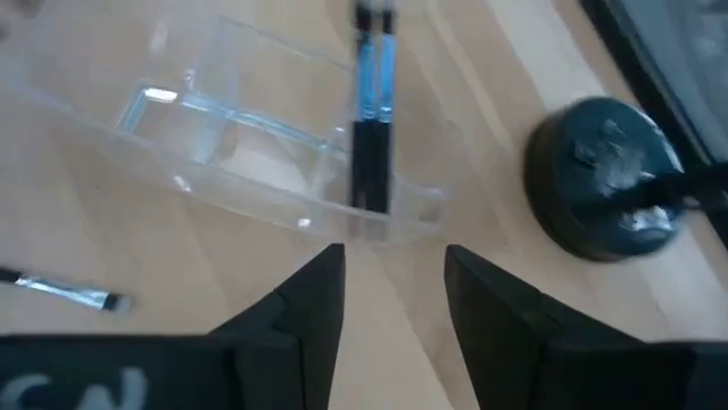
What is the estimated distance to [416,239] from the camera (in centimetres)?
24.6

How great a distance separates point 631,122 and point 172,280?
34.1 centimetres

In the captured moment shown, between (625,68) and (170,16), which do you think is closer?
(170,16)

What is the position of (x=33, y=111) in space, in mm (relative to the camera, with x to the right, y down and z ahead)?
(-184, -52, 204)

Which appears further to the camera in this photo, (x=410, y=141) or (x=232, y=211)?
(x=410, y=141)

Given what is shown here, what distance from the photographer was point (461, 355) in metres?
0.235

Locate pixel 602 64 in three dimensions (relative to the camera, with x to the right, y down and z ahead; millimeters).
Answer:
(220, -128, 333)

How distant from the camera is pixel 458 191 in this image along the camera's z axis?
0.263 meters

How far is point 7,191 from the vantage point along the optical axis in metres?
0.191

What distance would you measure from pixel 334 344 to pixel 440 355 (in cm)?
16.7

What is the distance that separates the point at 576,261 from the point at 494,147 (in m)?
0.106

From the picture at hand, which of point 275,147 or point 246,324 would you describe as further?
point 275,147

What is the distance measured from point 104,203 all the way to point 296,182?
10.7cm

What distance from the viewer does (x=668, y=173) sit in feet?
0.862

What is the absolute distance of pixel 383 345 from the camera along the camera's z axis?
0.736 feet

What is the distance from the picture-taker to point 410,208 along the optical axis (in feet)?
0.820

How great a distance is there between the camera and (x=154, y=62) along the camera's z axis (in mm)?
227
